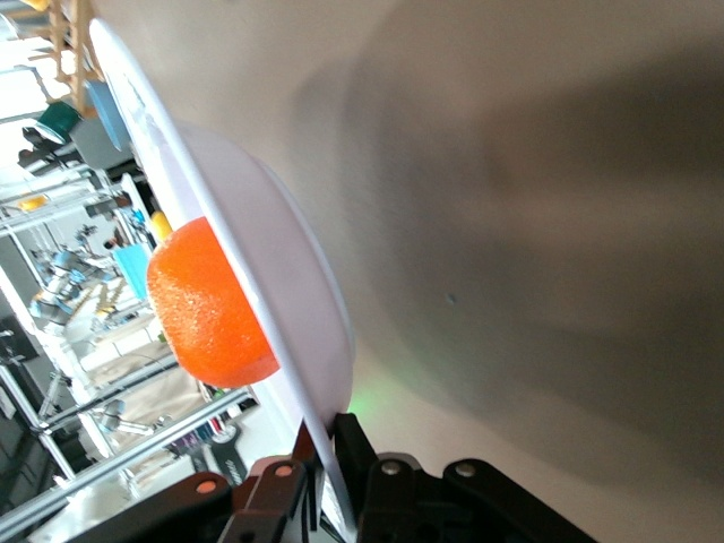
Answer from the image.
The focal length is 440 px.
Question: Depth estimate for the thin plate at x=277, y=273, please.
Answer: 11.9 cm

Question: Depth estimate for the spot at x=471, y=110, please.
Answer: 17.0 cm

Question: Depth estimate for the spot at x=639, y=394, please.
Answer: 15.9 cm

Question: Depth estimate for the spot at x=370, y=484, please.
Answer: 10.8 cm

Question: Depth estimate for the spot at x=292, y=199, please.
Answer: 15.1 cm

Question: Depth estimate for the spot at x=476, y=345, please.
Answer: 22.8 cm

